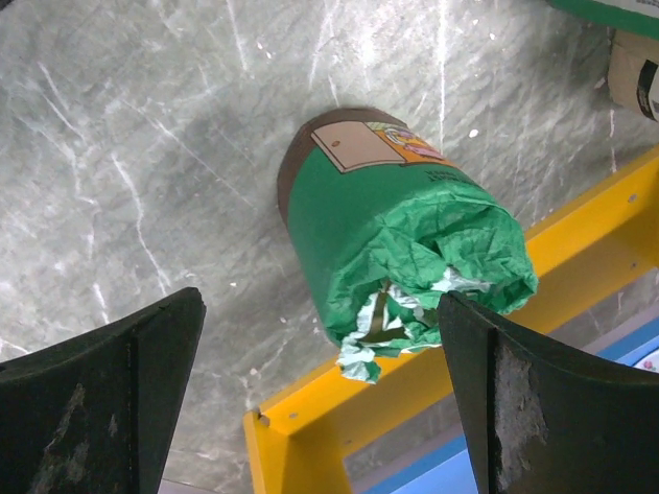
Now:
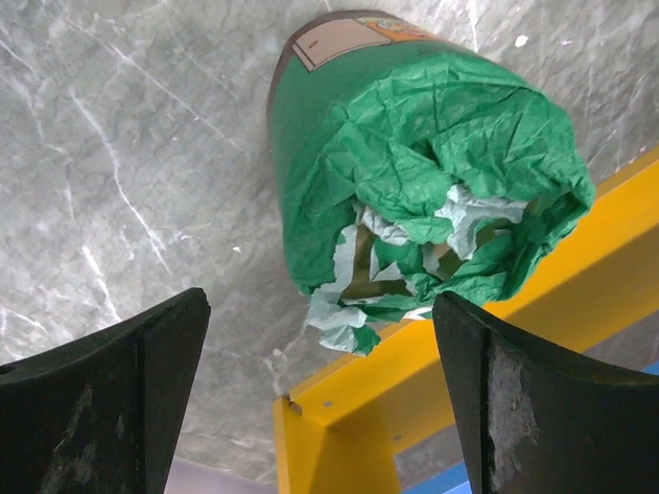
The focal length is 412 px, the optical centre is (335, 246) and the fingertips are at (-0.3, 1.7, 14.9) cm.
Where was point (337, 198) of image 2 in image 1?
[373, 277]
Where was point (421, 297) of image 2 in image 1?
[415, 339]
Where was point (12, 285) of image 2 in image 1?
[15, 319]
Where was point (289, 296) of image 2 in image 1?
[271, 323]
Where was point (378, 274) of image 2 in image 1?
[388, 325]
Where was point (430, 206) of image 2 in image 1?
[432, 282]
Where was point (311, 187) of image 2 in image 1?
[353, 267]
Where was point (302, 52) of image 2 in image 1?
[326, 148]
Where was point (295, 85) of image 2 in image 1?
[324, 177]
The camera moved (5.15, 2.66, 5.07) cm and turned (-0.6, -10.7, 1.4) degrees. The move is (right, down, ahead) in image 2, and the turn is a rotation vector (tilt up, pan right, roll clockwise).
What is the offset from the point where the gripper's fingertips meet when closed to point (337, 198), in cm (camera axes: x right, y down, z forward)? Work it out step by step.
In image 1: (373, 277)
Lens distortion: small
Without the rotation = (373, 277) rotated by (0.6, 10.7, -1.4) degrees = (454, 272)
Disparity in x = 454 − 337 = 117 px
Pixels from centre = 454 − 335 = 119 px
Depth = (focal length × move right − pixels from centre × move ahead) ÷ disparity = (412 × 5.15 − 119 × 5.07) ÷ 117 = (2121.8 − 603.33) ÷ 117 = 1518.47 ÷ 117 = 13.0 cm
Right of the camera = (x − centre x) × depth ÷ focal length = (337 − 335) × 13.0 ÷ 412 = 0.1 cm
Down from the camera = (y − centre y) × depth ÷ focal length = (198 − 246) × 13.0 ÷ 412 = -1.5 cm
From the fingertips = (right, down, depth) − fingertips = (0.1, -1.5, 13.0) − (-0.3, 1.7, 14.9) = (0.4, -3.2, -1.9) cm
Would closing now pinch that exact spot? no
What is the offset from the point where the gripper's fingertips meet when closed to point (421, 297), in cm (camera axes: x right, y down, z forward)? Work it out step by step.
In image 1: (415, 339)
Lens distortion: small
Without the rotation = (415, 339) rotated by (0.6, 10.7, -1.4) degrees = (501, 337)
Disparity in x = 501 − 421 = 80 px
Pixels from centre = 501 − 335 = 166 px
Depth = (focal length × move right − pixels from centre × move ahead) ÷ disparity = (412 × 5.15 − 166 × 5.07) ÷ 80 = (2121.8 − 841.62) ÷ 80 = 1280.18 ÷ 80 = 16.0 cm
Right of the camera = (x − centre x) × depth ÷ focal length = (421 − 335) × 16.0 ÷ 412 = 3.3 cm
Down from the camera = (y − centre y) × depth ÷ focal length = (297 − 246) × 16.0 ÷ 412 = 2.0 cm
From the fingertips = (right, down, depth) − fingertips = (3.3, 2.0, 16.0) − (-0.3, 1.7, 14.9) = (3.6, 0.3, 1.1) cm
Would closing now pinch that exact spot? maybe
